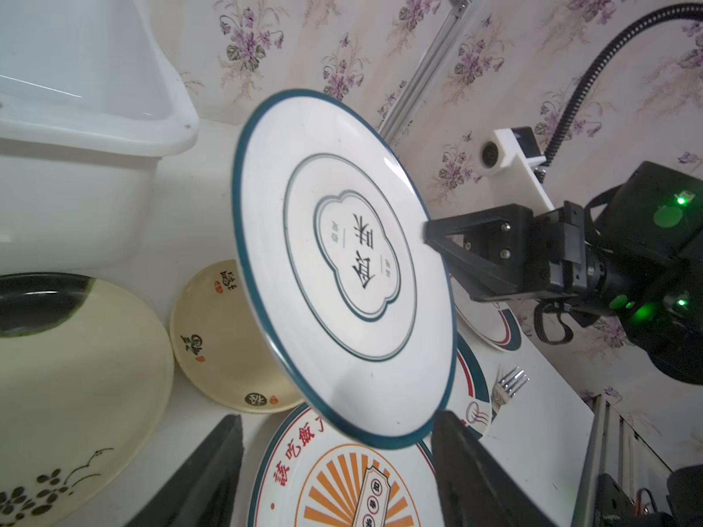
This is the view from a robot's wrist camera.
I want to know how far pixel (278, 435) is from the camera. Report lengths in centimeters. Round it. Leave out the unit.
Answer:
22
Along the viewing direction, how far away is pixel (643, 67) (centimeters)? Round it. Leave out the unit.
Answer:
53
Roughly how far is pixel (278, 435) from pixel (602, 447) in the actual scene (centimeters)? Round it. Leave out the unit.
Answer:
55
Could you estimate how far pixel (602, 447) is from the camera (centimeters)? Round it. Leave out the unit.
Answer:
49
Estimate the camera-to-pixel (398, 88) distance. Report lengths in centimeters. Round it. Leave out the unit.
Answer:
76
